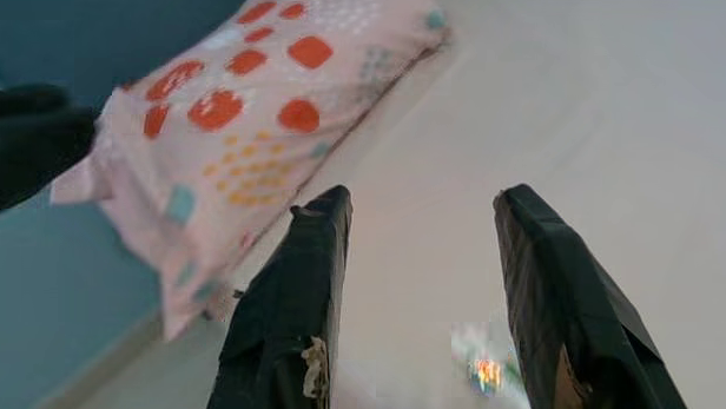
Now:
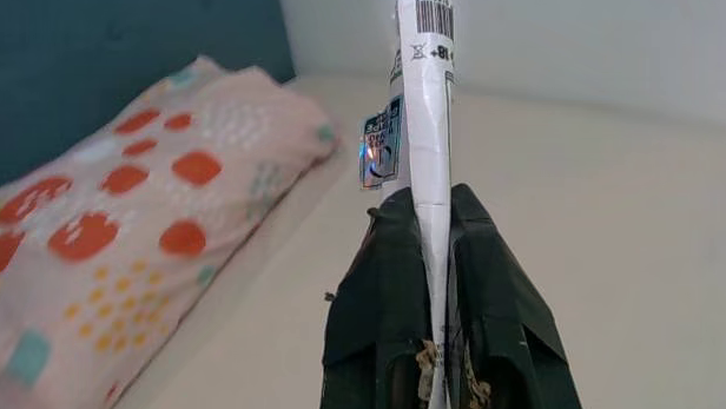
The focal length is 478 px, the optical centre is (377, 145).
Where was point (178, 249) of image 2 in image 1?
[295, 125]
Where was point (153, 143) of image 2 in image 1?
[271, 30]
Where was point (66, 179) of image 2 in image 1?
[199, 63]
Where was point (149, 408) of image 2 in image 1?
hidden
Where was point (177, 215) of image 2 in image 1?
[293, 94]
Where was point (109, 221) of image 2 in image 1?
[235, 97]
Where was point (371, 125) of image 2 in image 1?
moved
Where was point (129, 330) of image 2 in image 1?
[255, 191]
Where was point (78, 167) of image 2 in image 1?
[208, 53]
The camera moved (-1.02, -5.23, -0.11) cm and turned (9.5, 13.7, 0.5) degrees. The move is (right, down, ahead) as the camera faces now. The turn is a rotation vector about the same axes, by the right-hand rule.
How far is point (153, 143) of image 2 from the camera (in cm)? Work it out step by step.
In image 1: (271, 30)
Lens distortion: small
Without the rotation = (271, 30) rotated by (-9.5, -13.7, -0.5) degrees = (146, 107)
Shift in y = 107 - 143 = -36 px
Pixels from centre = 107 - 145 = -38 px
Depth = (focal length * move down - pixels from centre * move ahead) / shift = (478 * (-5.23) - (-38) * (-0.11)) / (-36) = (-2499.94 - 4.18) / (-36) = -2504.12 / (-36) = 69.6 cm
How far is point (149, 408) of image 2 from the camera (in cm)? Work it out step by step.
In image 1: hidden, so can't triangulate
Depth by eye ≈ 50.0 cm
